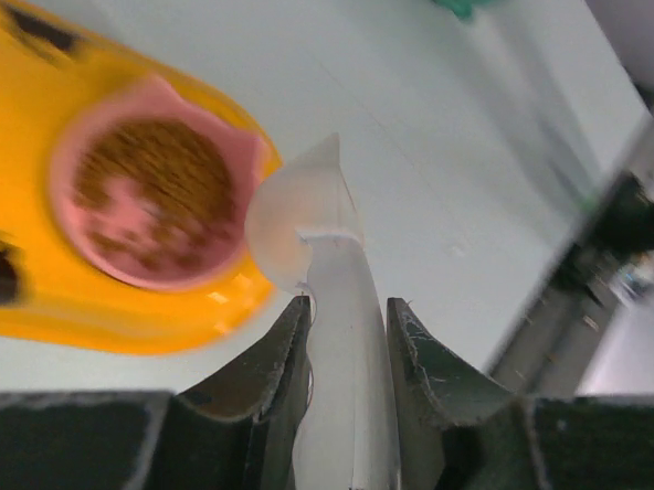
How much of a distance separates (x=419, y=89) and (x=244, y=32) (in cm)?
18.5

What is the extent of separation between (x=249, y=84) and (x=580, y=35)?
0.505 metres

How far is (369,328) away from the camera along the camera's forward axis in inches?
5.30

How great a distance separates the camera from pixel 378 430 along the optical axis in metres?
0.113

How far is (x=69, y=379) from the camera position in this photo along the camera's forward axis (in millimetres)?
319

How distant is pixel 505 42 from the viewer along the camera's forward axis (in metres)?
0.562

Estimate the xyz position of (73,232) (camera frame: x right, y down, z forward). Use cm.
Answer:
(-14.8, -0.7, 28.8)

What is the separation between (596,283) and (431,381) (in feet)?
1.894

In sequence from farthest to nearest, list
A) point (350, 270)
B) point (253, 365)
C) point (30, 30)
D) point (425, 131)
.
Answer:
point (425, 131) → point (30, 30) → point (350, 270) → point (253, 365)

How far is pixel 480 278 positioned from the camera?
49.0cm

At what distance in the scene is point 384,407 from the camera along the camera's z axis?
11.8cm

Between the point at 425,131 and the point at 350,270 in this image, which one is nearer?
the point at 350,270

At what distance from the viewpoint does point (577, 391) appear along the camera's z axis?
52.1cm

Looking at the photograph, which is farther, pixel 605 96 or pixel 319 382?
pixel 605 96

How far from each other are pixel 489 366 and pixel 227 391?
0.453 metres

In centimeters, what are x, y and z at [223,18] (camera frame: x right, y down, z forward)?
(-8.5, -19.0, 40.4)

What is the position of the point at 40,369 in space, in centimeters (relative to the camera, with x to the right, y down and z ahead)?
(-18.2, 7.9, 31.3)

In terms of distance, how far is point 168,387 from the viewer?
0.344 m

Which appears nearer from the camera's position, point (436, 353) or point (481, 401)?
point (481, 401)

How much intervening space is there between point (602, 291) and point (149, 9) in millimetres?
572

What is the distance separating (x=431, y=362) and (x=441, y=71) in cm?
47.9

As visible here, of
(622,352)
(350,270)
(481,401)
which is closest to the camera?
(481,401)

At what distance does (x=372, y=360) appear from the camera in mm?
127
